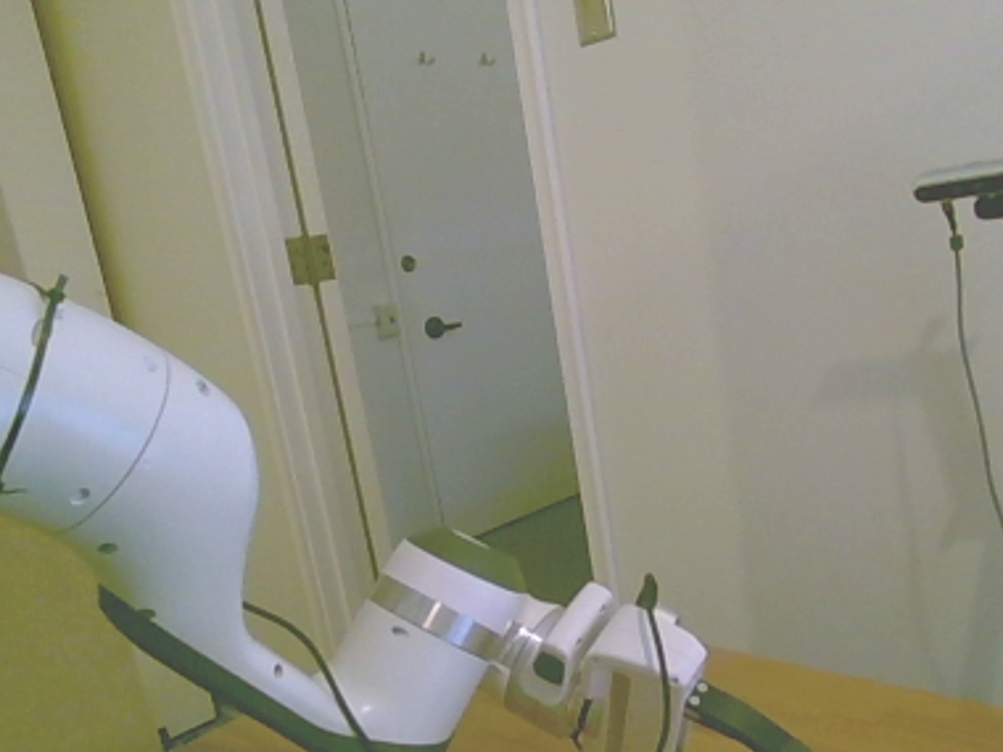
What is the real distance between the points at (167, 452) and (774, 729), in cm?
41.7
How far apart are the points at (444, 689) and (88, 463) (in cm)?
27.0
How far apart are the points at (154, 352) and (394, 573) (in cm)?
22.0
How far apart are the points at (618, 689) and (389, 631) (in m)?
0.16
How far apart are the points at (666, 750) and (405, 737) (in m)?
0.19
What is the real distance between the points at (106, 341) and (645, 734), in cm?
43.3
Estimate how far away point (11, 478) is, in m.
0.47
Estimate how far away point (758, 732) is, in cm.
69.8
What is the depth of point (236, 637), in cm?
57.9
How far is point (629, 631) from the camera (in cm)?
69.3
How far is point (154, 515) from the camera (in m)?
0.52
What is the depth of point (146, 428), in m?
0.50
